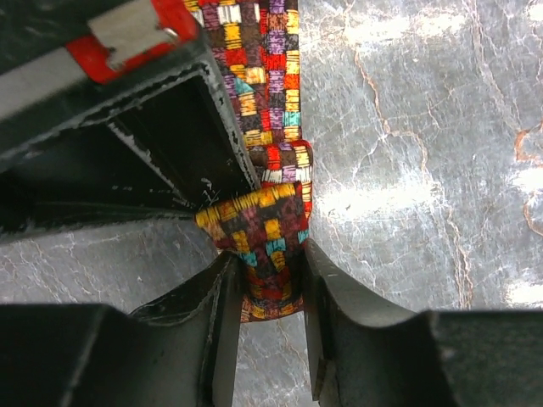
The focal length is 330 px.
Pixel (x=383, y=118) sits 14 centimetres from the camera.
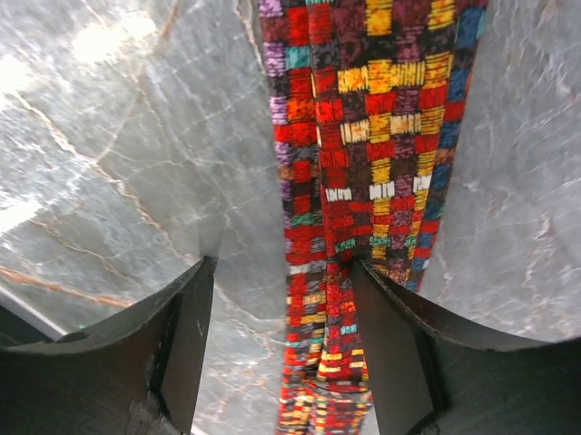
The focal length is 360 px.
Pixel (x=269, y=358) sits 21 centimetres from the camera.
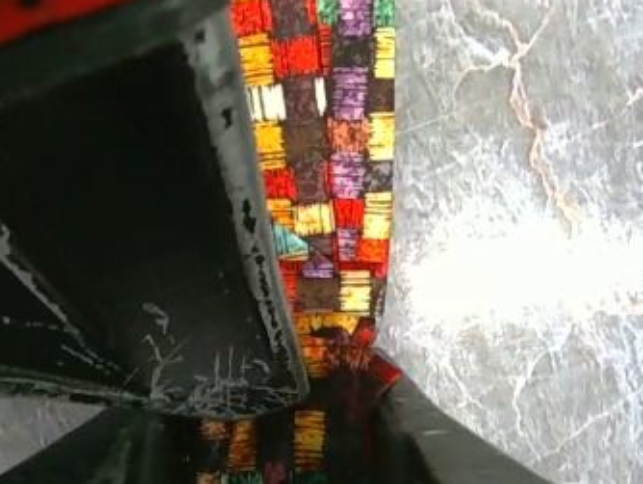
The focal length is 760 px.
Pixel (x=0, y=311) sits 8 centimetres from the camera.
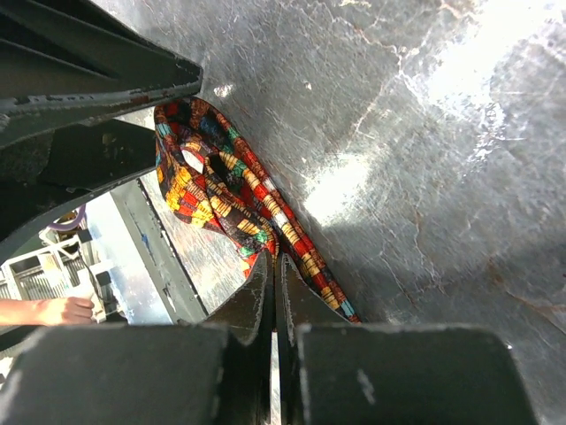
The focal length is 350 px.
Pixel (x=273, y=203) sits 14 centimetres from the camera.
